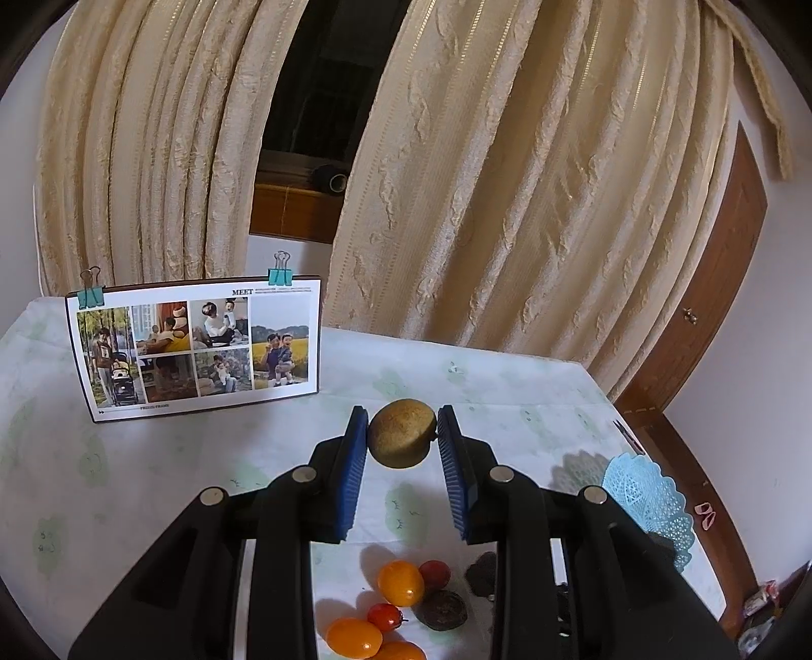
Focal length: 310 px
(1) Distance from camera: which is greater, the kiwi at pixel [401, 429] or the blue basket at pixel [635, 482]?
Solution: blue basket
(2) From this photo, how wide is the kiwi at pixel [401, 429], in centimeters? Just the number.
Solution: 2.3
